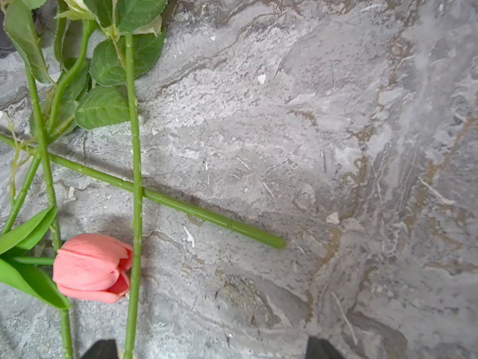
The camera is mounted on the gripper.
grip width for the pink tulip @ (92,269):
4.2cm
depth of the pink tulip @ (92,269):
16.0cm
